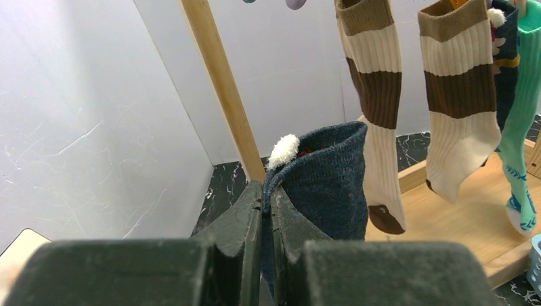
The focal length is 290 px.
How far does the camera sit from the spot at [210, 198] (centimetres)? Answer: 76 cm
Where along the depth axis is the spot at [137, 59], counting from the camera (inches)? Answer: 24 in
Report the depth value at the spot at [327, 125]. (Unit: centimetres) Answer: 78 cm
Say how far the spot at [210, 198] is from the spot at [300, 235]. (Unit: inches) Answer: 28 in
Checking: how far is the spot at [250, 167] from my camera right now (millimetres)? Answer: 276 mm
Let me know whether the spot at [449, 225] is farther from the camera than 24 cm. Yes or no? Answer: yes
